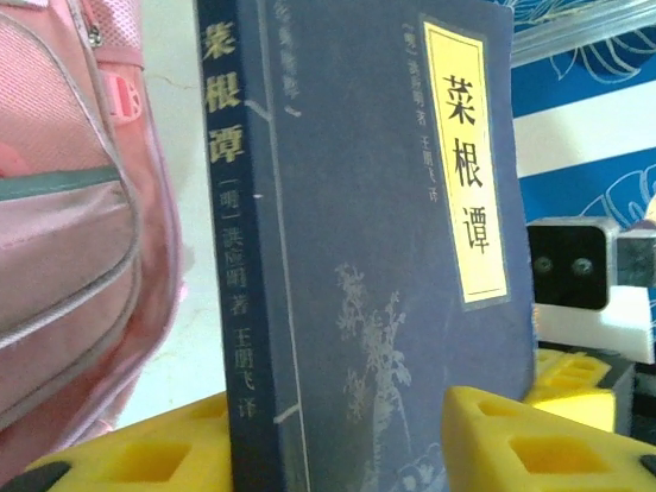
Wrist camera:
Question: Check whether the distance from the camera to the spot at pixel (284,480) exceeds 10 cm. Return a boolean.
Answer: False

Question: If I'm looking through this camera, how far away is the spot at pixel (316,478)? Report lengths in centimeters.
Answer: 8.3 cm

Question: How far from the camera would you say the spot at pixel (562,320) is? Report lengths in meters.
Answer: 0.224 m

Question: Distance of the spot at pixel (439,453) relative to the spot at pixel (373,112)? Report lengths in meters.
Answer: 0.089 m

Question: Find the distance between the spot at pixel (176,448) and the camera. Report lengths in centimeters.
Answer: 7.3 cm

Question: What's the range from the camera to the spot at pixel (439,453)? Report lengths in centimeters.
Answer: 12.0 cm

